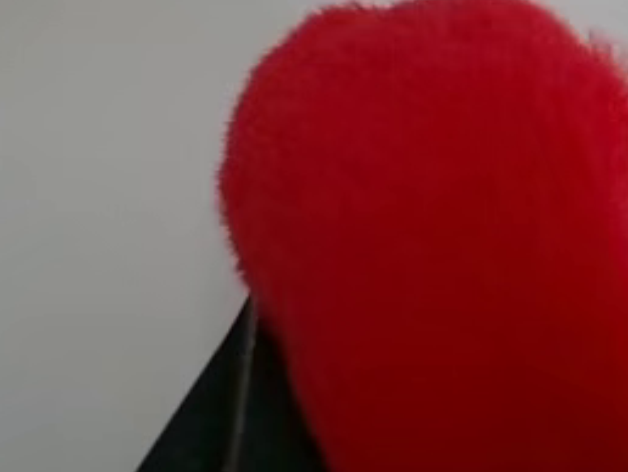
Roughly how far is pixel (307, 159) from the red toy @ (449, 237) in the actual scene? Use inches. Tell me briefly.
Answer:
Looks like 0.5 inches.
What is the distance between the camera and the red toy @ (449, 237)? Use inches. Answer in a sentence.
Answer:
It's 2.5 inches away.
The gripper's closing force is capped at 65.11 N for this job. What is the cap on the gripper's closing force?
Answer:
65.11 N
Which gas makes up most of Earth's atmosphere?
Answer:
Nitrogen
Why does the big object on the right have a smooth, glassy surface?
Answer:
It doesn't; its surface is fuzzy
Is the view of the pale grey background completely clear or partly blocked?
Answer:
Partly blocked
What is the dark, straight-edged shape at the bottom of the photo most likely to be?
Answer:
Part of the gripper
